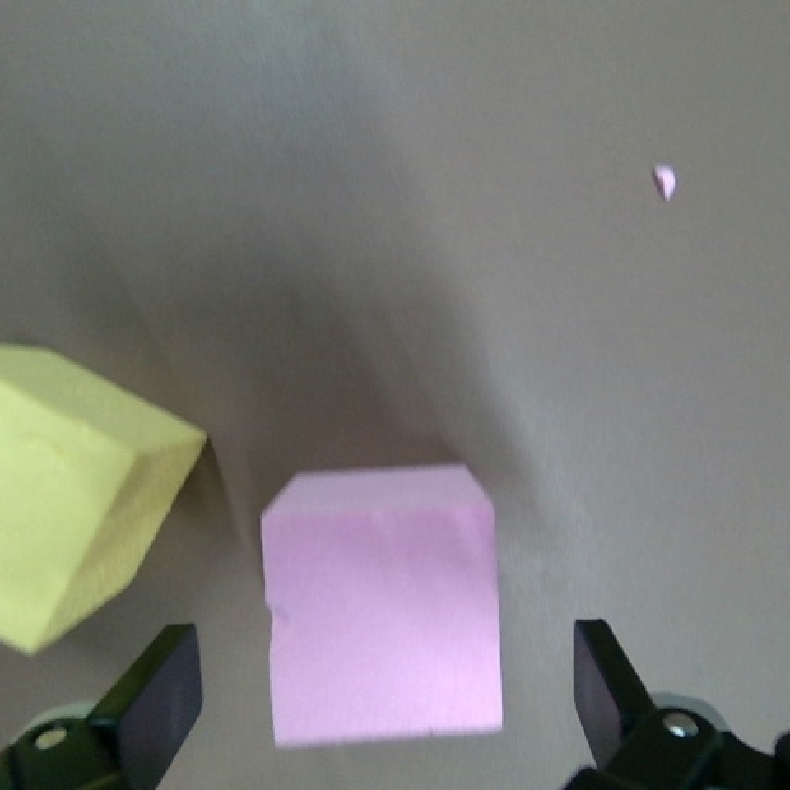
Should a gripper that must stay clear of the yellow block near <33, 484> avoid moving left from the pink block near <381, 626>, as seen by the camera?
Yes.

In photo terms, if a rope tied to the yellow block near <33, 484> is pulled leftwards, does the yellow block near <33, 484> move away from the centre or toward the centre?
Away from the centre.

